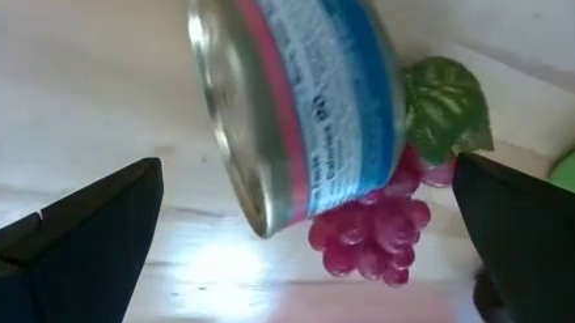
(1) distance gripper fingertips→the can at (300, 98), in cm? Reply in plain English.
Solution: Straight-line range from the fingertips to the can at (300, 98): 2.2 cm.
